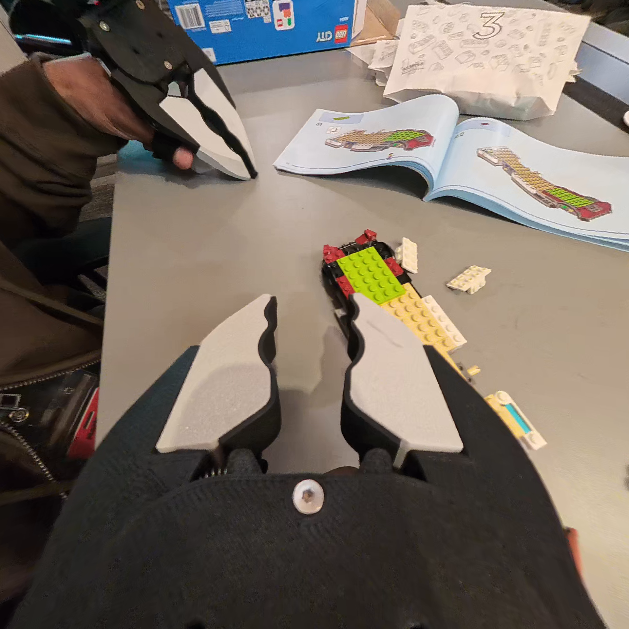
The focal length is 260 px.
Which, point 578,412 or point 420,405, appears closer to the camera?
point 420,405

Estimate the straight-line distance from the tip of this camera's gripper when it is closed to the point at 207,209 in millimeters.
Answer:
197

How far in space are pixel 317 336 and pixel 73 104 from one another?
30.8 cm

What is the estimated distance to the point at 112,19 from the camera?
0.201 m

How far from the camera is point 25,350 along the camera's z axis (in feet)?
0.580

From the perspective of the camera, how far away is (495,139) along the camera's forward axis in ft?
0.893

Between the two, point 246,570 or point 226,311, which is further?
point 226,311

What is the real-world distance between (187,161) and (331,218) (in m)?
0.153

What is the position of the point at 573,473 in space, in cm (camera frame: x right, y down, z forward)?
(15.1, 9.3, 15.4)

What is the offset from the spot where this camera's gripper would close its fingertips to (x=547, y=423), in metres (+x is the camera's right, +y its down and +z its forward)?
(0.148, 0.077, 0.022)

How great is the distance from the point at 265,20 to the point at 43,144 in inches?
14.00

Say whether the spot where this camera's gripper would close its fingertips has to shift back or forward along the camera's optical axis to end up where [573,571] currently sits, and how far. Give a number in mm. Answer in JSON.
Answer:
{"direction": "back", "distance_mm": 100}

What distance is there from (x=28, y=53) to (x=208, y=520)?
62.8 cm

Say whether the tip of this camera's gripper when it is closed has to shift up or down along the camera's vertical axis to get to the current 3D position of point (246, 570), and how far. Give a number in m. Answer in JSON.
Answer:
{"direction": "down", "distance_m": 0.049}

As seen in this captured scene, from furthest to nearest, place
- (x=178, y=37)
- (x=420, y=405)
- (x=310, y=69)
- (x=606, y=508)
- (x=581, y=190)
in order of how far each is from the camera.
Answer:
(x=310, y=69)
(x=581, y=190)
(x=178, y=37)
(x=606, y=508)
(x=420, y=405)

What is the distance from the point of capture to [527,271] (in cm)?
21.9

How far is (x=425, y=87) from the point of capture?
0.312m

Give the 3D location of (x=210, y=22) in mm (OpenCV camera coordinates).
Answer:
(-151, -422, 382)

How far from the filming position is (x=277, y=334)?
0.669 ft

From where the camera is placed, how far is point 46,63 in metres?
0.235

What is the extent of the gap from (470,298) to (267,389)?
19.6 cm

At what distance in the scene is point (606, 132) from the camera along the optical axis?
29.8cm

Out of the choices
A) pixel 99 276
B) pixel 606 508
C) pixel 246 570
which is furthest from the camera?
pixel 99 276

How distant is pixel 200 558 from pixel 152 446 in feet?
0.096

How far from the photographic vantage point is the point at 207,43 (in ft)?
1.313

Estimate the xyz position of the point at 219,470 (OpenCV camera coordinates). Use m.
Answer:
(-0.024, 0.039, 0.065)

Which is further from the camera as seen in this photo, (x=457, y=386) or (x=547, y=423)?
(x=547, y=423)
